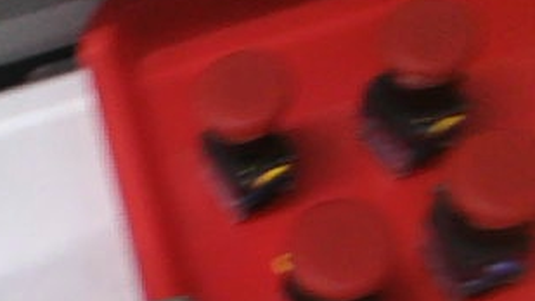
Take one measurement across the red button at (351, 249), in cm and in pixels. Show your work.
True span ≈ 3.3 cm
Edges: (292, 256), (390, 245)
Span in the image = √((390 - 292)² + (256 - 245)²) = 99 px
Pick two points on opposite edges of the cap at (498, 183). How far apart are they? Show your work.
True span ≈ 3.6 cm
Edges: (498, 130), (498, 229)
Span in the image = 229 - 130 = 99 px
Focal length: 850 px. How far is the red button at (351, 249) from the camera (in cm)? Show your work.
Depth = focal length × true span / span in the image = 850 × 3.3 / 99 = 28.3 cm
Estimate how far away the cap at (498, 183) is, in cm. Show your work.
Depth = focal length × true span / span in the image = 850 × 3.6 / 99 = 30.9 cm
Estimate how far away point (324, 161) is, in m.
0.397
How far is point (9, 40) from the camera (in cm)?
42.2
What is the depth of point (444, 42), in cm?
32.7
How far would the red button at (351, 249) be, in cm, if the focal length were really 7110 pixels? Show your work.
Depth = focal length × true span / span in the image = 7110 × 3.3 / 99 = 237.0 cm
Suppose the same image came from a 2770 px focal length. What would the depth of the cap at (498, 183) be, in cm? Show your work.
Depth = focal length × true span / span in the image = 2770 × 3.6 / 99 = 100.7 cm
